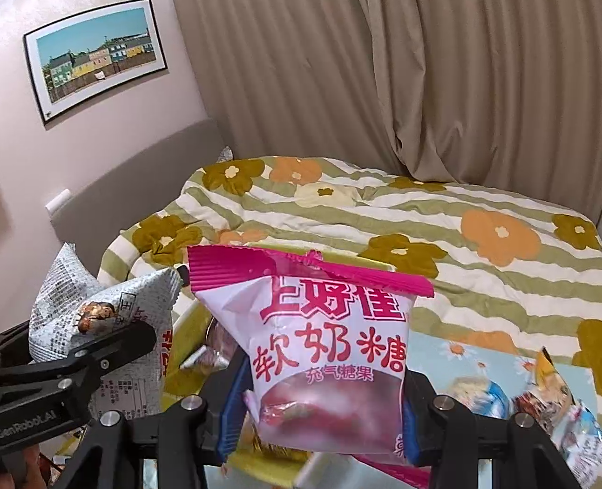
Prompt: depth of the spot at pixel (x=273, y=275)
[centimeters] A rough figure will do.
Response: ~10 cm

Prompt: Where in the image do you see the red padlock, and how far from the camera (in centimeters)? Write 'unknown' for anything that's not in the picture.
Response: unknown

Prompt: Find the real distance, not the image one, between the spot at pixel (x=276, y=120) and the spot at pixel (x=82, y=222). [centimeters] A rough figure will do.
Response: ~115 cm

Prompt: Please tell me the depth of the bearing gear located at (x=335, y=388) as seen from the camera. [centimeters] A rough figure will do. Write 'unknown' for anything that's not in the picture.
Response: unknown

